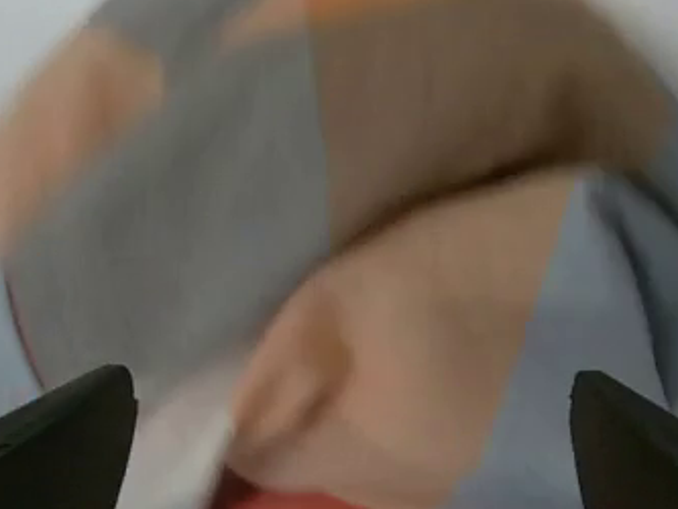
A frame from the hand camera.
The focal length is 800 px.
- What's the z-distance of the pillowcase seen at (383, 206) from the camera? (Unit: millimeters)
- Roughly 238 millimeters from the viewpoint.
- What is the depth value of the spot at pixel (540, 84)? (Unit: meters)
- 0.217 meters, roughly.
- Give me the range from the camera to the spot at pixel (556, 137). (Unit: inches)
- 8.7 inches from the camera.
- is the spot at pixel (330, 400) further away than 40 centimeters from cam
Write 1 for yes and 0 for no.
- 0
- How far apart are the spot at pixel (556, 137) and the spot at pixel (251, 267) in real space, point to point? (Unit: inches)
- Estimated: 3.9 inches.
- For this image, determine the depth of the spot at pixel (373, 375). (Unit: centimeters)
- It's about 23.6 centimeters away.
